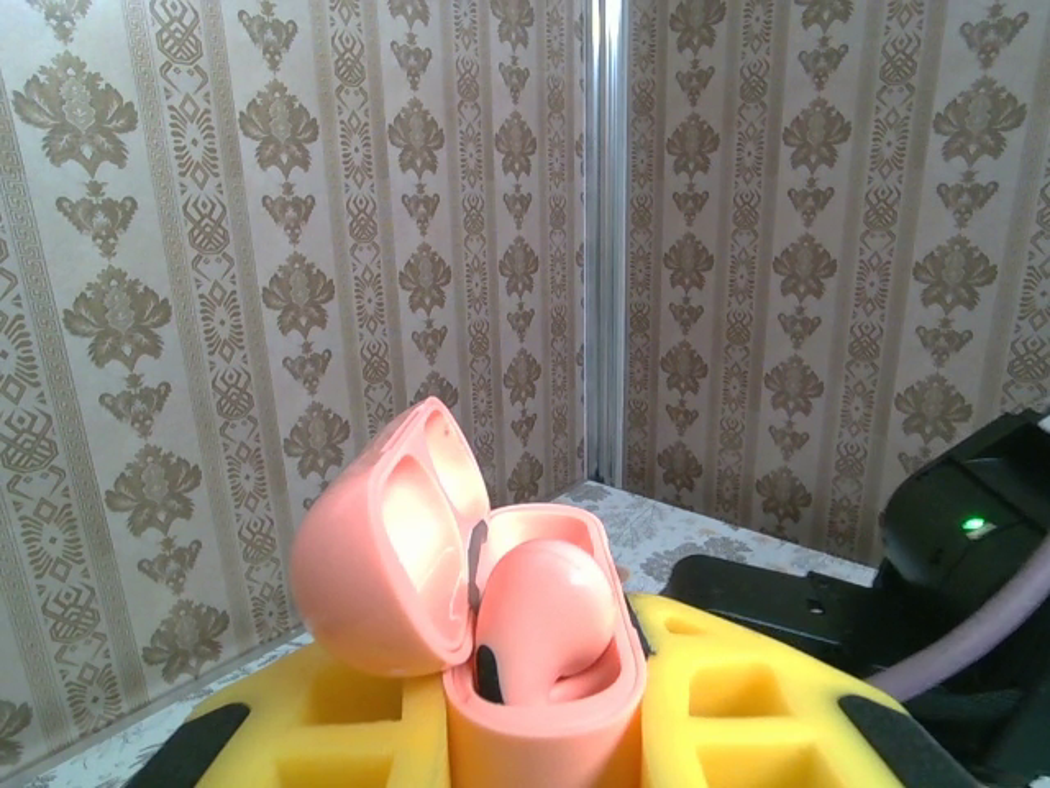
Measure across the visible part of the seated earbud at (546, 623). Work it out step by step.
Actual span ≈ 1.5 cm
Endpoints: (477, 615), (612, 632)
Apparent span = √((612 - 477)² + (632 - 615)²) = 136 px
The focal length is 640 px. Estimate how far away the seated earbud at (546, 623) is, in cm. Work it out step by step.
Depth = focal length · actual span / apparent span = 640 · 1.5 / 136 = 7.1 cm
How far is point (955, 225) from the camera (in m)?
0.592
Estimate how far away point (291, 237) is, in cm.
54.2
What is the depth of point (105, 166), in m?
0.434
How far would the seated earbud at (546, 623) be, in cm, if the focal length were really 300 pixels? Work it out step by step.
Depth = focal length · actual span / apparent span = 300 · 1.5 / 136 = 3.3 cm
